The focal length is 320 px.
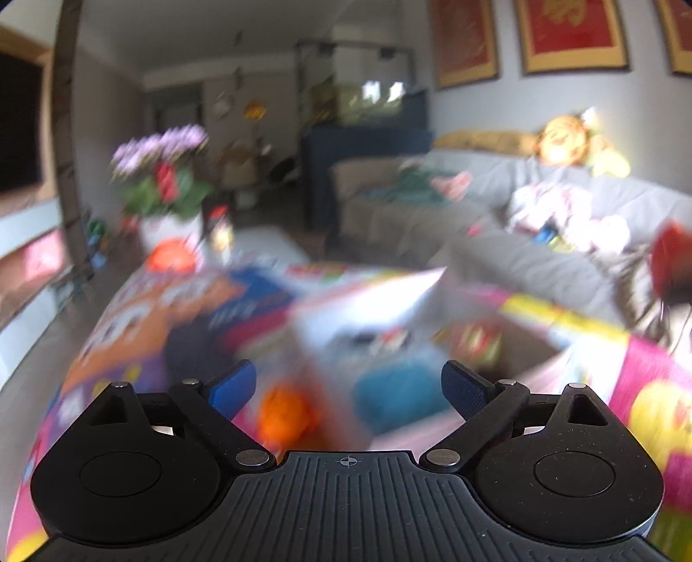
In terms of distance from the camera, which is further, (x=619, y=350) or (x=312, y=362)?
(x=619, y=350)

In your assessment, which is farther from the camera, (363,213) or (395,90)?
(395,90)

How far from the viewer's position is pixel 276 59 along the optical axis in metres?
4.561

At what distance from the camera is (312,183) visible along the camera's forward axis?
2.137m

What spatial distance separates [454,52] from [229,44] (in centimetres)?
376.9

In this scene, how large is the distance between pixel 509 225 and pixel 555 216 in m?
0.200

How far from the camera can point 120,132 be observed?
10.394 ft

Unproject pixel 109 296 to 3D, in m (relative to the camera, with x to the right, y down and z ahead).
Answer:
(-1.603, 0.071, 1.761)

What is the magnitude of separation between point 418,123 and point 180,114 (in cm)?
484.3

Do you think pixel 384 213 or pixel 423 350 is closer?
pixel 423 350

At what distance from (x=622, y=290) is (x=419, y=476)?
0.837 meters

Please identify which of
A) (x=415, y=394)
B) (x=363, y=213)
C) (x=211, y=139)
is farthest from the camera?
(x=211, y=139)

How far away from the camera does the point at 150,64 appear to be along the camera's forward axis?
356.2 cm

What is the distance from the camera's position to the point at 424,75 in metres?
2.203

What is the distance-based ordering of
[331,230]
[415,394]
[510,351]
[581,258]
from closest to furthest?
[415,394] → [510,351] → [581,258] → [331,230]

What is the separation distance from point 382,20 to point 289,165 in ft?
7.129

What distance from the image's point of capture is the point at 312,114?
2.311m

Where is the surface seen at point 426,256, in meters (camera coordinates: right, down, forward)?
(0.301, -0.114, 1.201)

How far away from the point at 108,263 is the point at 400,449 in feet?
10.388

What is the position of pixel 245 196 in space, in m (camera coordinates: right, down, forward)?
(-1.385, -1.237, 4.185)

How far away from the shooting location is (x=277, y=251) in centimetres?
109.8

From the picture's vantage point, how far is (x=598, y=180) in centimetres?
94.6

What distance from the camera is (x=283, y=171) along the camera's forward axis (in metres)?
3.972
